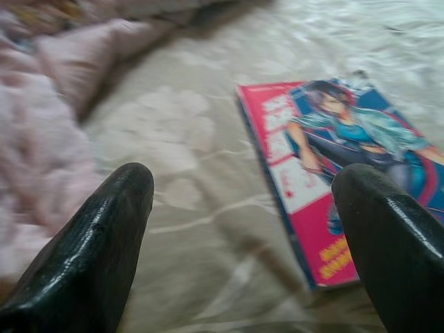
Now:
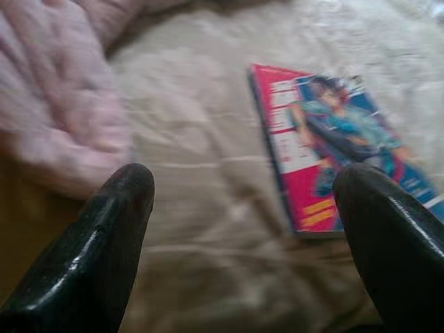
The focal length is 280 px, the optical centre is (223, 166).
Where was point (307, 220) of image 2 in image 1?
[325, 269]
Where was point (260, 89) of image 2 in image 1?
[251, 114]
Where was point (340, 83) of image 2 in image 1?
[341, 84]
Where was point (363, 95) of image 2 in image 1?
[372, 90]
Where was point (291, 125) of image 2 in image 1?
[291, 150]
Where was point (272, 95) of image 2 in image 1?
[265, 117]
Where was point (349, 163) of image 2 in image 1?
hidden
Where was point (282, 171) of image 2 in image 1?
[289, 210]
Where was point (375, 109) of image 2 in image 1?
[389, 104]
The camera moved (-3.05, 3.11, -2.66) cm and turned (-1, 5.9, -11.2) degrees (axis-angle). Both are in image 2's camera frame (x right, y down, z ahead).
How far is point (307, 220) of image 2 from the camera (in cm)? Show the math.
Same point in image 1: (325, 269)
Lens distortion: small
Corrected for the turn = (325, 269) rotated by (1, -5.9, 11.2) degrees = (273, 275)
Shift in y = 275 − 220 = 55 px
Pixels from centre = 275 − 166 = 109 px
Depth = (focal length × move down − pixels from centre × move ahead) ÷ shift = (280 × 3.11 − 109 × (-2.66)) ÷ 55 = (870.8 − (-289.94)) ÷ 55 = 1160.74 ÷ 55 = 21.1 cm
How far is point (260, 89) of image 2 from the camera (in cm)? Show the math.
Same point in image 1: (251, 114)
Lens distortion: small
Corrected for the turn = (251, 114) rotated by (1, -5.9, 11.2) degrees = (232, 113)
Shift in x = 232 − 260 = -28 px
Pixels from centre = 232 − 223 = 9 px
Depth = (focal length × move right − pixels from centre × move ahead) ÷ shift = (280 × (-3.05) − 9 × (-2.66)) ÷ (-28) = (-854 − (-23.94)) ÷ (-28) = -830.06 ÷ (-28) = 29.6 cm
